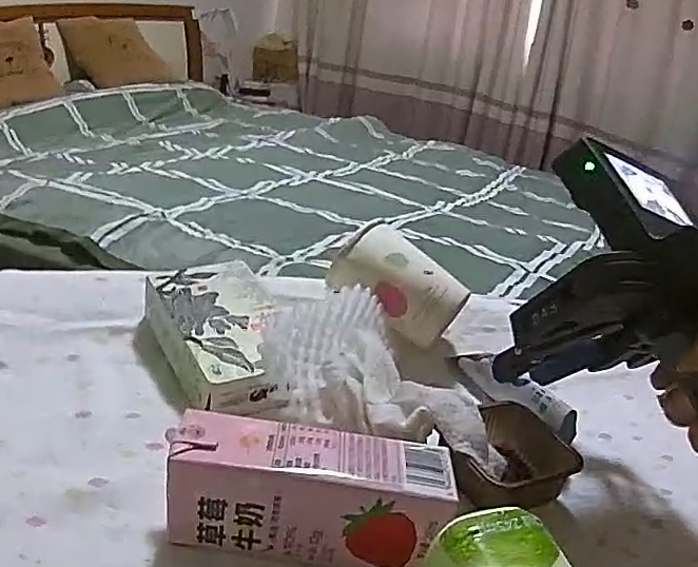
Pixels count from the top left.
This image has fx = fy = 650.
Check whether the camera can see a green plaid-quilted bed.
yes
